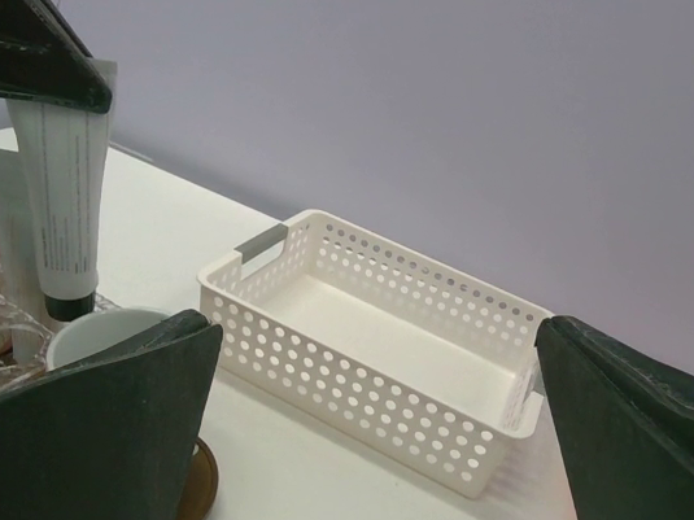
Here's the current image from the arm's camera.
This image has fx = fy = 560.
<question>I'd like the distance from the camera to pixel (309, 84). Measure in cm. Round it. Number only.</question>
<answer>71</answer>
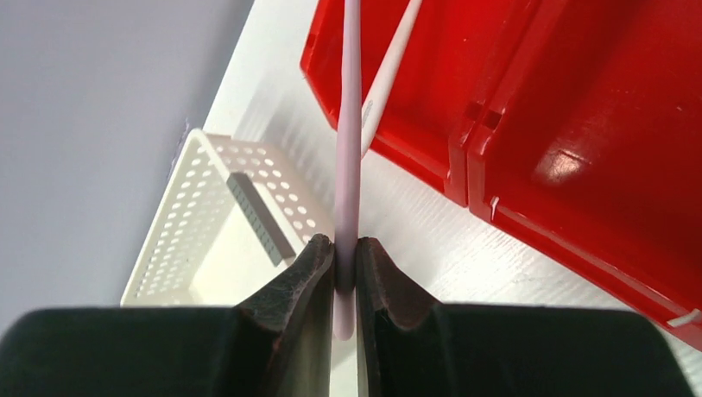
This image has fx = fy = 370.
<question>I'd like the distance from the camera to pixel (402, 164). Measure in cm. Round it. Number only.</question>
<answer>24</answer>
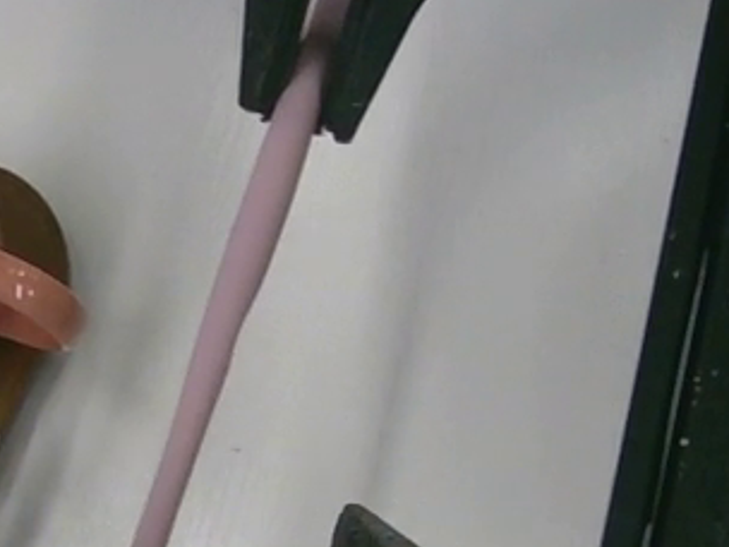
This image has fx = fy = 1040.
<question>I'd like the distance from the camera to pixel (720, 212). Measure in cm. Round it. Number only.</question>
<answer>44</answer>
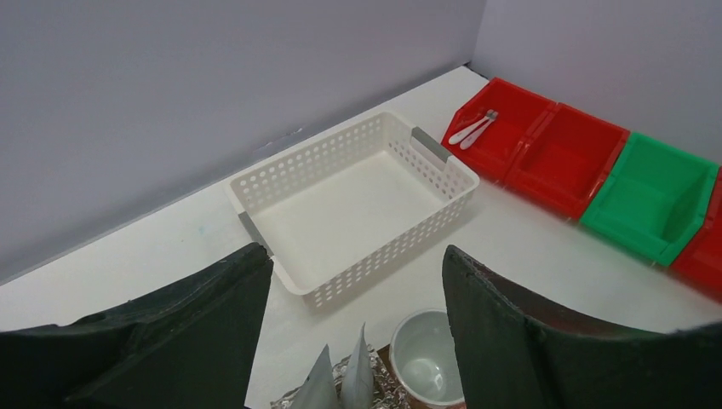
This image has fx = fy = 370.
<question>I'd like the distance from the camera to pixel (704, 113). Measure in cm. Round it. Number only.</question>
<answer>58</answer>
